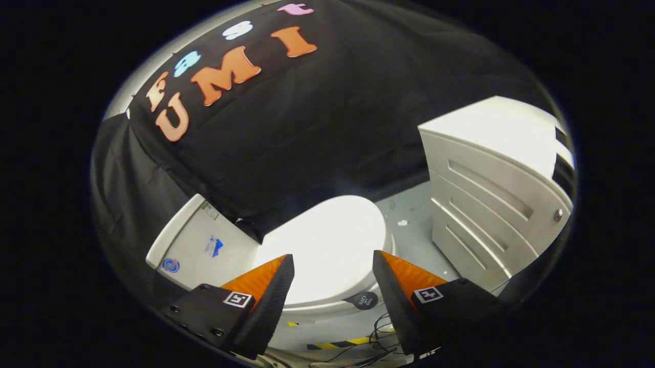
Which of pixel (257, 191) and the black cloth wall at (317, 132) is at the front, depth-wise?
the black cloth wall at (317, 132)
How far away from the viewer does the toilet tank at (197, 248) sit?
approximately 0.348 m
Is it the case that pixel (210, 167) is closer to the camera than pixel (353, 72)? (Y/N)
N
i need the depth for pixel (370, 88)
approximately 0.707 m
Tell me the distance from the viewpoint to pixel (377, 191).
approximately 1.108 m
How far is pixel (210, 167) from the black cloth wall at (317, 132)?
approximately 0.715 m
